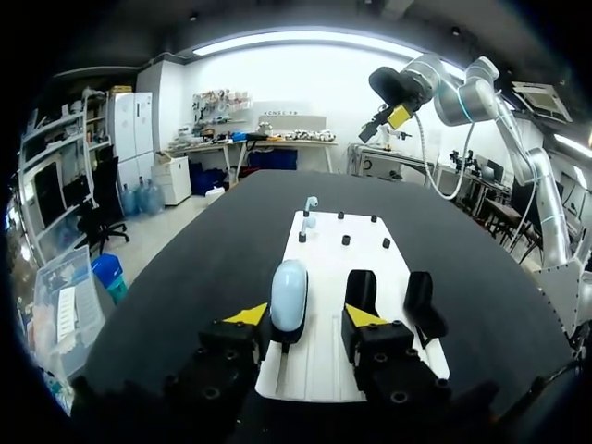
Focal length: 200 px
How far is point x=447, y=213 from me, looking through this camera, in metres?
0.45

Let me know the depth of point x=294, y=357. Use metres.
0.13

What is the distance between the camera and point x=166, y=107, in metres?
2.14

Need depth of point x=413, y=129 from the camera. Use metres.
2.47

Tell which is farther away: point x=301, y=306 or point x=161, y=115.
point x=161, y=115

